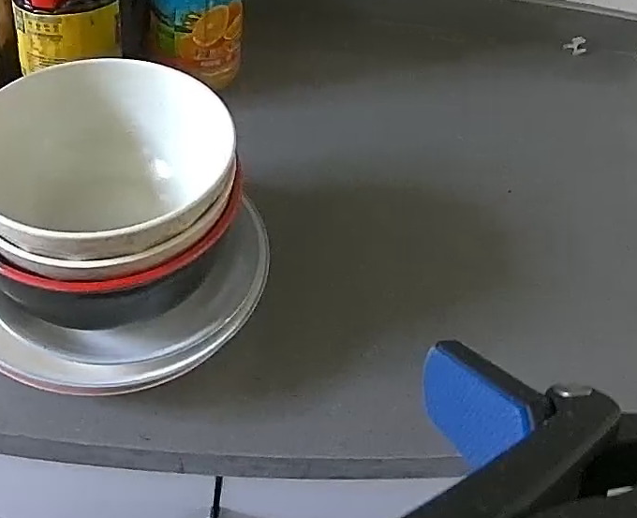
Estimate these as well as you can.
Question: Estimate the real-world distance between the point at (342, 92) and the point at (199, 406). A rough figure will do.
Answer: Approximately 35 centimeters.

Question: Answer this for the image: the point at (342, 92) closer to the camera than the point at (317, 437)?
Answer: no

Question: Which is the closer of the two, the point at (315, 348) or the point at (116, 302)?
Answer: I'd say the point at (116, 302).

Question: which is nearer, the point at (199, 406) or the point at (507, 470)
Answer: The point at (507, 470) is closer to the camera.

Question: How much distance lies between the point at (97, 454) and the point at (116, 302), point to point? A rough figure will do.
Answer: Approximately 10 centimeters.

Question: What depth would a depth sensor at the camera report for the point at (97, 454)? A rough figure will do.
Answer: Depth: 39 centimeters.

